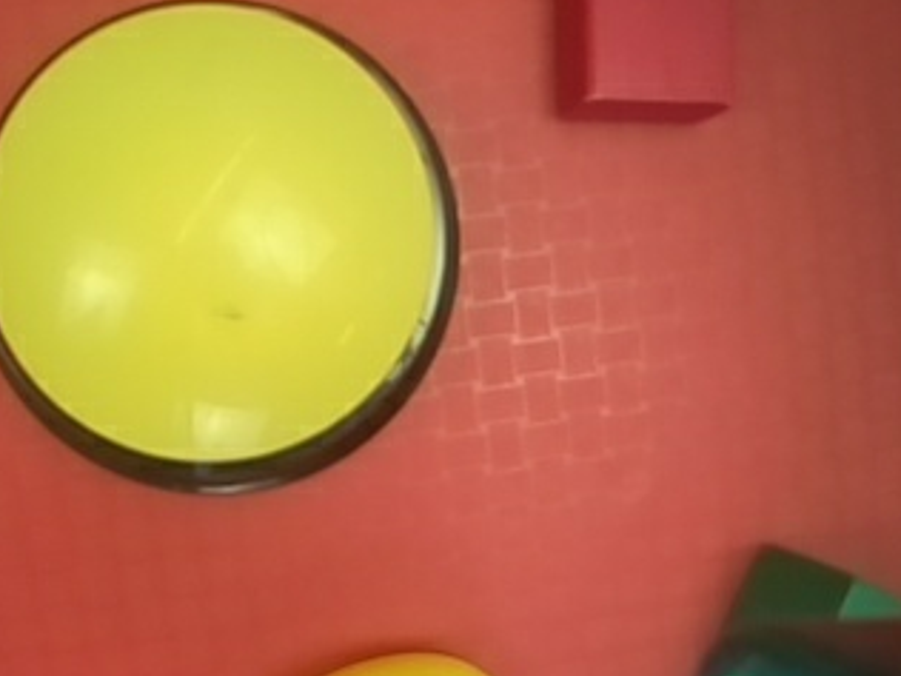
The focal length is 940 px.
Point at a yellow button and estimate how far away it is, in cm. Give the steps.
Position in the image: (215, 209)
Edge pixels: (213, 4), (213, 489)
Size in pixels = 489 - 4 = 485 px
Physical size ~ 7.5 cm
Depth = focal length * physical size / size in pixels = 940 * 7.5 / 485 = 14.5 cm
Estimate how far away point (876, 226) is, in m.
0.184
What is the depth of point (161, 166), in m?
0.138
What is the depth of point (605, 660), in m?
0.188
